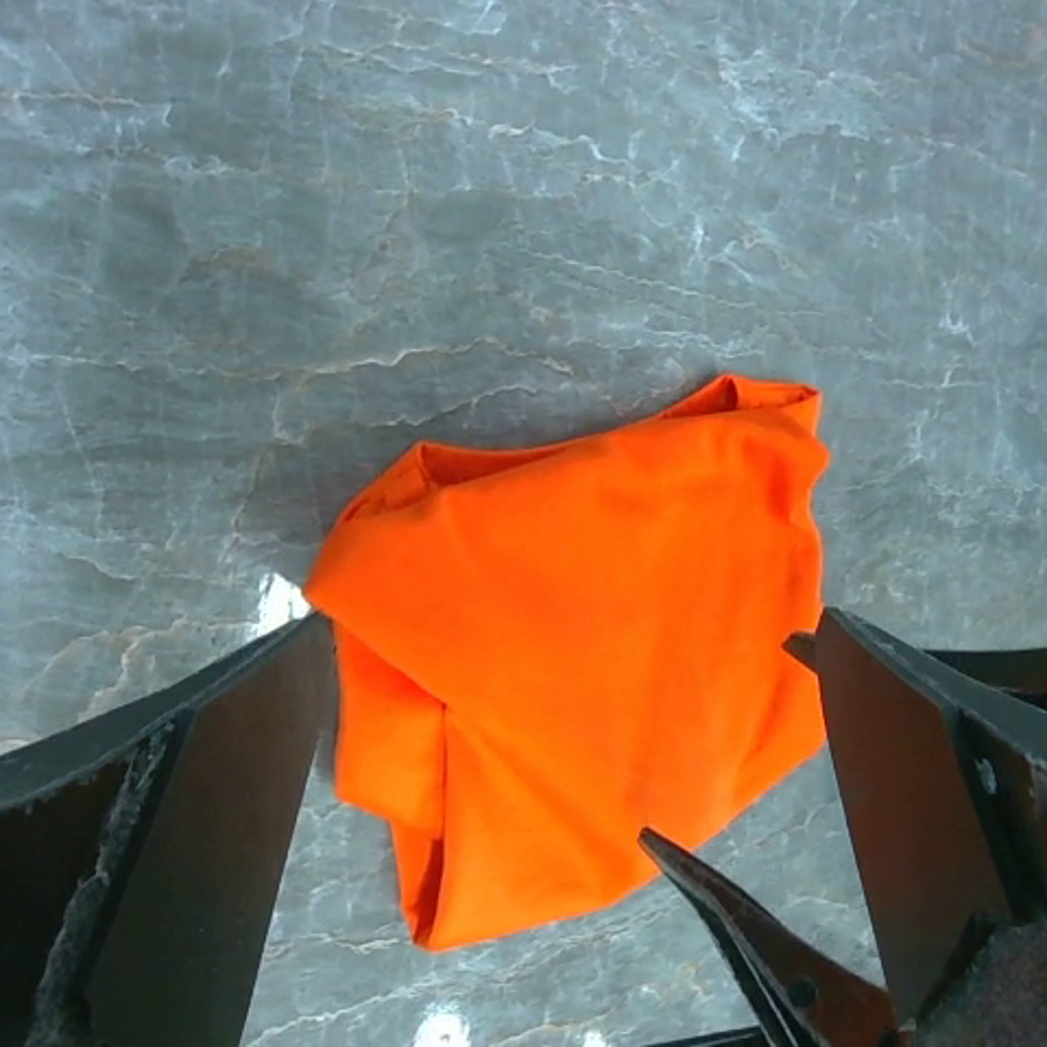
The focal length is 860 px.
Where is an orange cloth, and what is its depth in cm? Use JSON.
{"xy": [563, 616], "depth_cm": 29.6}
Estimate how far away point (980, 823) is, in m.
0.089
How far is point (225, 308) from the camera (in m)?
0.259
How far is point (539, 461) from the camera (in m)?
0.301
